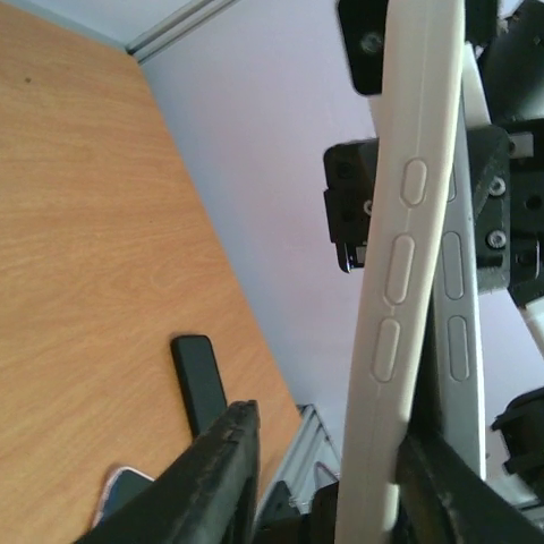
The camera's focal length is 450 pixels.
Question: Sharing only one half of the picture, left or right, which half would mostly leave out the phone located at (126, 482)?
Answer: right

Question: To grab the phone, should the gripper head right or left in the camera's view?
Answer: left

